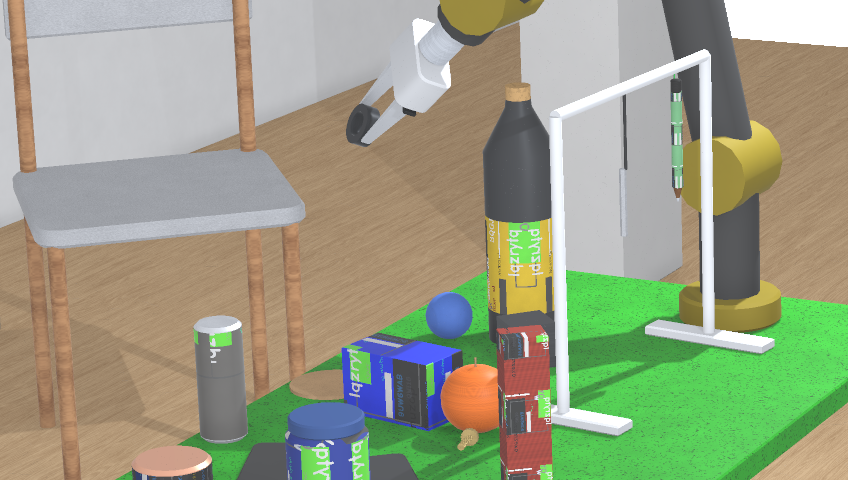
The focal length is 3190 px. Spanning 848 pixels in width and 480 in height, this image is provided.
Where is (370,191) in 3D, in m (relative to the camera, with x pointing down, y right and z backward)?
(-0.106, -0.117, -6.958)

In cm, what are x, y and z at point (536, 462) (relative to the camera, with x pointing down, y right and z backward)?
(22.9, 11.6, -328.1)

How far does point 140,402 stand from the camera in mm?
5656

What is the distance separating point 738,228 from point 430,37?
0.46 m

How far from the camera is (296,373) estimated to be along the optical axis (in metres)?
5.21

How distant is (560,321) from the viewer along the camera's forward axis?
3.50 metres

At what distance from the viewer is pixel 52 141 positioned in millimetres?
6909

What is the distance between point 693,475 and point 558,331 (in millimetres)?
247

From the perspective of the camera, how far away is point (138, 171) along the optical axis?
17.697ft

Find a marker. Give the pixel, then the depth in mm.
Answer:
(676,136), 3656 mm

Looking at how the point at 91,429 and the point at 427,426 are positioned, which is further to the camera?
the point at 91,429

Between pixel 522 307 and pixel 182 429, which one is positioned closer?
pixel 522 307

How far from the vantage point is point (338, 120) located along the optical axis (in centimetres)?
758.4

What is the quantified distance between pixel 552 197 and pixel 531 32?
260.3 centimetres

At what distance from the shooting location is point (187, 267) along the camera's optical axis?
6.45 m

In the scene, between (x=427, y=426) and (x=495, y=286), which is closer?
(x=427, y=426)

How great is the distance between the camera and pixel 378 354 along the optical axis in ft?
11.65

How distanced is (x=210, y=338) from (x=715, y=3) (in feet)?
2.47
